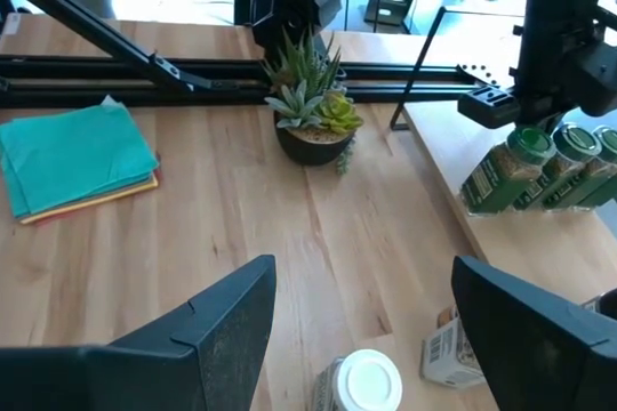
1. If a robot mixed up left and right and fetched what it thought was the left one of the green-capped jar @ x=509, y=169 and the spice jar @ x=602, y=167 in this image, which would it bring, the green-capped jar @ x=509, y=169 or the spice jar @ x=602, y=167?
the spice jar
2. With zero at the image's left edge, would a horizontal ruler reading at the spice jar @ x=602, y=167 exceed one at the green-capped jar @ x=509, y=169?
yes
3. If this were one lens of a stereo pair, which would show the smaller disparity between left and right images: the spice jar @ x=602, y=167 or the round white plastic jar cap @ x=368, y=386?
the spice jar
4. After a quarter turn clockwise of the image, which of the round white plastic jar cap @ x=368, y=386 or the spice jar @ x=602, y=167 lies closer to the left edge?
the round white plastic jar cap
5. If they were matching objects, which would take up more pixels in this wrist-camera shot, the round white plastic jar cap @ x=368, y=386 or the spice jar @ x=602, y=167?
the round white plastic jar cap
